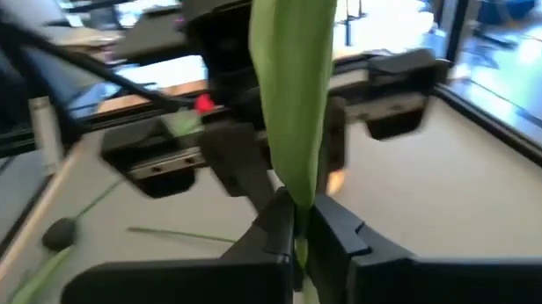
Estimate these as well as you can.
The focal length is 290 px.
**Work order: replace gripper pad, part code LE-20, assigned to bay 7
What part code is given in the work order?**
LE-20

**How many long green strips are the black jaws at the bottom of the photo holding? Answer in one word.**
One

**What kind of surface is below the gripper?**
A pale, flat tabletop

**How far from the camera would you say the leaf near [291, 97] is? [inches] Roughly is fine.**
around 3 inches

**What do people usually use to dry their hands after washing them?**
A towel

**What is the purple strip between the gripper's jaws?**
The strip is green, not purple.

